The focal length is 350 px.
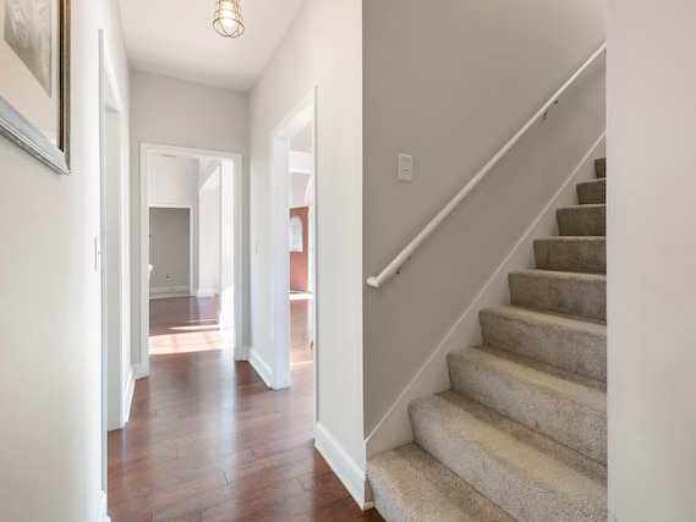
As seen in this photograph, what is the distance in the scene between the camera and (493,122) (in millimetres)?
1987

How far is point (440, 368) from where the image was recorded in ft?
6.07

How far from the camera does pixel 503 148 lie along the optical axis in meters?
1.95

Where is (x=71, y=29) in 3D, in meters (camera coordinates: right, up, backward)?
(-0.90, 0.76, -1.12)

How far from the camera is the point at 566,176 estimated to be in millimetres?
2333

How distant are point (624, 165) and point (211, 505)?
2020mm

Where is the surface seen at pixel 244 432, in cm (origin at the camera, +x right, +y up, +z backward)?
(-67, -110, -223)

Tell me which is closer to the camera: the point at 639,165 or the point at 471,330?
the point at 639,165

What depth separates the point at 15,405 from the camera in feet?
2.25

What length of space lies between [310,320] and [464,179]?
4096mm

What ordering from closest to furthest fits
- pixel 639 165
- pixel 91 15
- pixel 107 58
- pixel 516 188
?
1. pixel 639 165
2. pixel 91 15
3. pixel 107 58
4. pixel 516 188

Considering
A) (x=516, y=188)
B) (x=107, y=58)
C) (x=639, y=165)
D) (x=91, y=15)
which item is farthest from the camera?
(x=516, y=188)

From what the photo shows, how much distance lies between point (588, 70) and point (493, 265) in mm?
1539

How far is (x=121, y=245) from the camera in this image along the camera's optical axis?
7.81 feet

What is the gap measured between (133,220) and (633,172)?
3451 mm

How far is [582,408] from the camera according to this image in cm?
130

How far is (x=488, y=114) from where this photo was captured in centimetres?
196

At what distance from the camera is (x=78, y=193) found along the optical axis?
123 centimetres

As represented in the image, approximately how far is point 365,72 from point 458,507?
1.84 metres

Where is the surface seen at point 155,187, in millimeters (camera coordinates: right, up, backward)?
(-4166, 1590, -7471)

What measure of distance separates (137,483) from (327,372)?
1.09 meters

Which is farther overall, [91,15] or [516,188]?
[516,188]

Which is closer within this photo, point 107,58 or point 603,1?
point 107,58
